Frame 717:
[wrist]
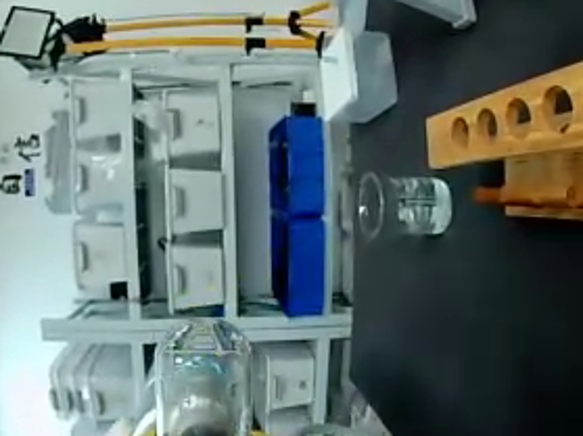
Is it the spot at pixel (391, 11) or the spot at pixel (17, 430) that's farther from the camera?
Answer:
The spot at pixel (17, 430)
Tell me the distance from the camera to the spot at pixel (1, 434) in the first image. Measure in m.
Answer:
2.18m
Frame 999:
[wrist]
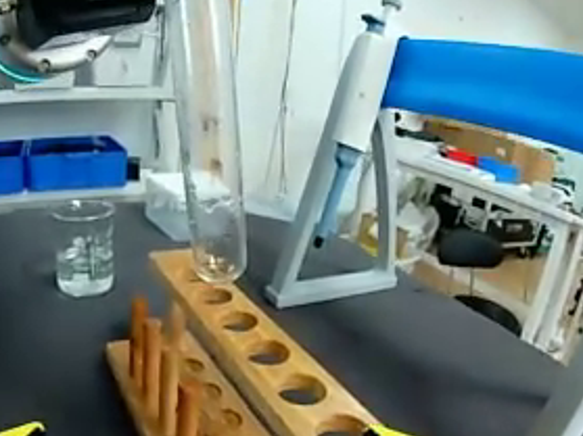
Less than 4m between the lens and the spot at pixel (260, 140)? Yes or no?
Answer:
Yes
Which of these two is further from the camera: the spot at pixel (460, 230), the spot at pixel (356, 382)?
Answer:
The spot at pixel (460, 230)
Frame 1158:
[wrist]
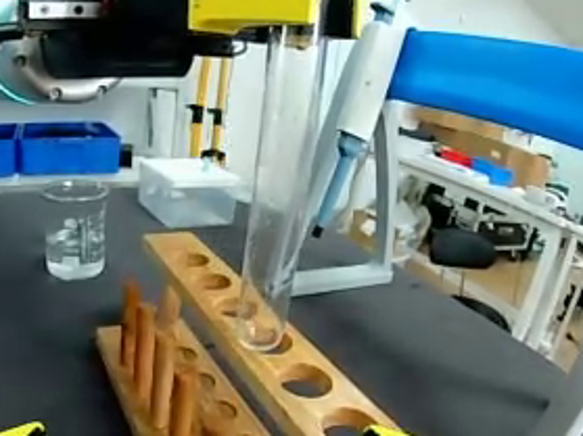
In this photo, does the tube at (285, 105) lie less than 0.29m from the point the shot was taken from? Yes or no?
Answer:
Yes
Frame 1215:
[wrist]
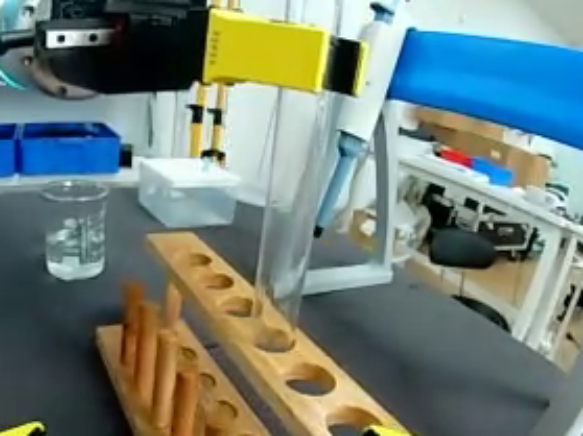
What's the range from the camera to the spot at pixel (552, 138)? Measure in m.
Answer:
0.25m
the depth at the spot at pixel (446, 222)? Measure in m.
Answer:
3.16m
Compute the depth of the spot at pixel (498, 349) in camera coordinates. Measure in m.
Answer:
0.39m
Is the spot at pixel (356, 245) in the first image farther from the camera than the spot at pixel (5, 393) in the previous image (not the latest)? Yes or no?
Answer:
Yes
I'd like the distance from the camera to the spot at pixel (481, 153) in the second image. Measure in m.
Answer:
3.06m
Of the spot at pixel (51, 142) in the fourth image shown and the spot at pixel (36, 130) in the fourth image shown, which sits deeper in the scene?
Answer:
The spot at pixel (36, 130) in the fourth image shown
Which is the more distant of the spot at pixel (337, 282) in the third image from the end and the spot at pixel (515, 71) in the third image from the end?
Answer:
The spot at pixel (337, 282) in the third image from the end
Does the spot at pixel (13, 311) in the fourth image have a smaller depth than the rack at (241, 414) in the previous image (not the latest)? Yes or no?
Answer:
No
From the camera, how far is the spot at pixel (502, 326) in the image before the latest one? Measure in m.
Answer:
1.40m
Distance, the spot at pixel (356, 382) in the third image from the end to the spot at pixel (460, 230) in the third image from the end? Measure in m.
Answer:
1.36m
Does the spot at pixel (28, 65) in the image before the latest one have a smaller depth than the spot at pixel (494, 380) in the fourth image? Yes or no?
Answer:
Yes
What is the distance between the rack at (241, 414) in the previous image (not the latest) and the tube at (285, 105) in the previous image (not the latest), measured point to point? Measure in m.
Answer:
0.18m
